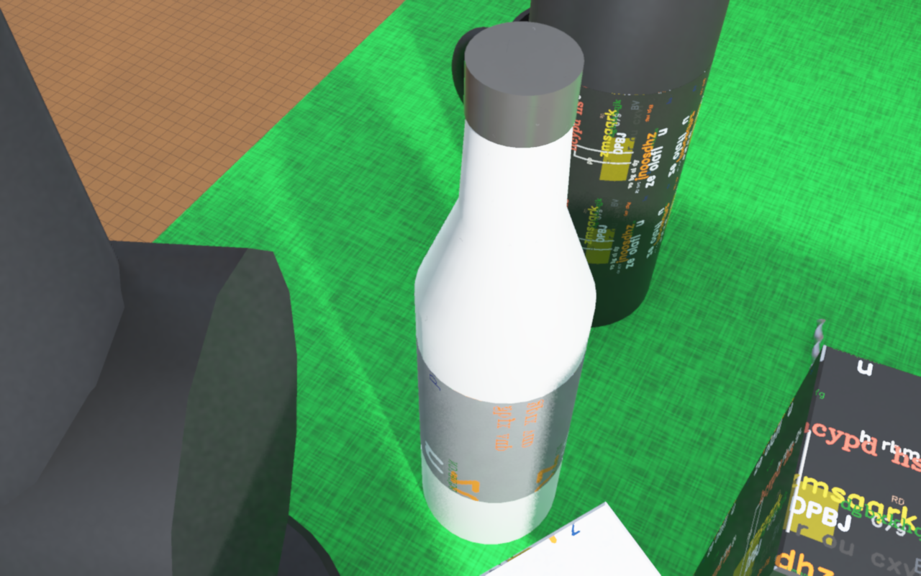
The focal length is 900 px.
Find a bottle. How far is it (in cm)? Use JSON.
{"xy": [504, 294], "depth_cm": 26.7}
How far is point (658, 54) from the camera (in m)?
0.330
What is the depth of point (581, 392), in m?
0.437
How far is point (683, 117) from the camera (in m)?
0.364
